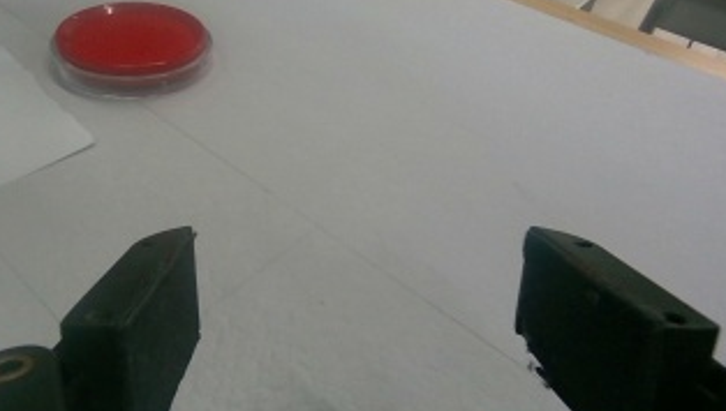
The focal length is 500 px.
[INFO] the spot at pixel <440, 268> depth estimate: 7.5 in.
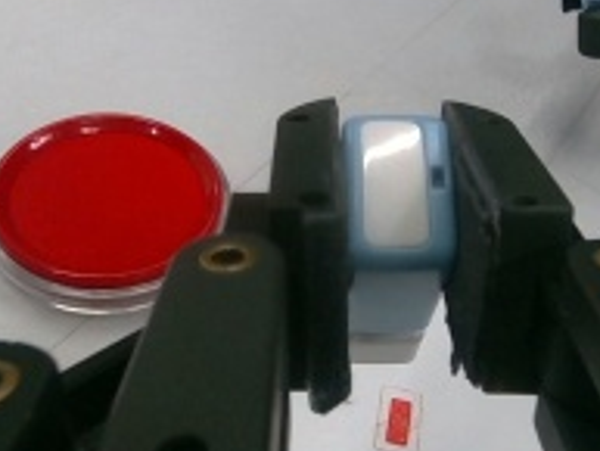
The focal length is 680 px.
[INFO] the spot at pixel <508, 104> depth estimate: 12.7 in.
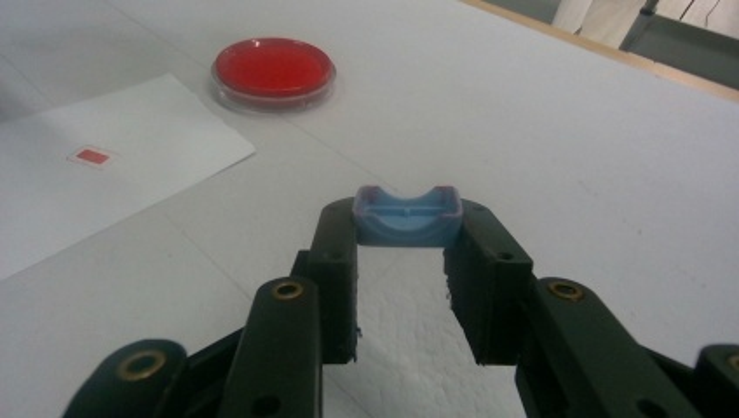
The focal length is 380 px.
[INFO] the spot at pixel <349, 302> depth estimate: 2.6 in.
